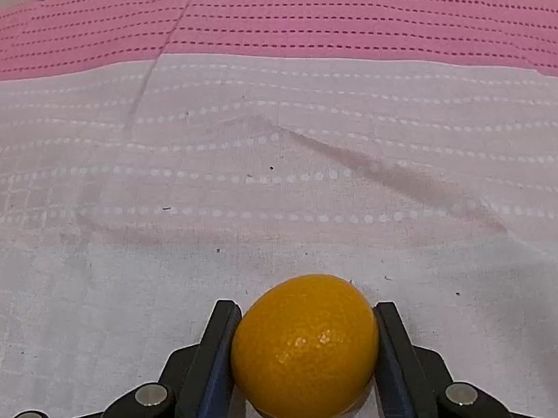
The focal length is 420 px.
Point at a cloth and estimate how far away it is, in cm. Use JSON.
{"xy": [50, 184], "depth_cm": 16.3}
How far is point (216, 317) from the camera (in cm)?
10.7
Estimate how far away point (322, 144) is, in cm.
17.6
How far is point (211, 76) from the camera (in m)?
0.209
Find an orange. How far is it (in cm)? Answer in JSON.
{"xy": [305, 347], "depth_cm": 9.6}
